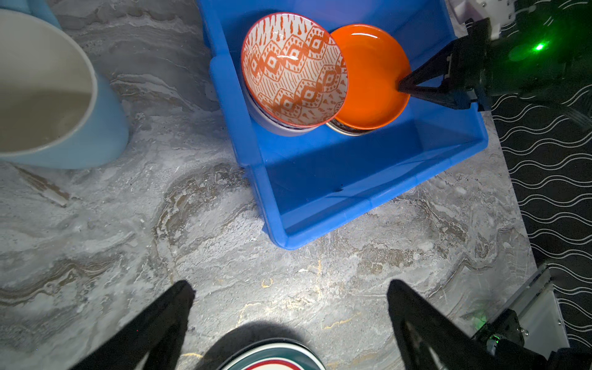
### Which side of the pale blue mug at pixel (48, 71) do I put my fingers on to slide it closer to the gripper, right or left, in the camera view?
Left

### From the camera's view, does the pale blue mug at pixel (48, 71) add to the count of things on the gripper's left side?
Yes

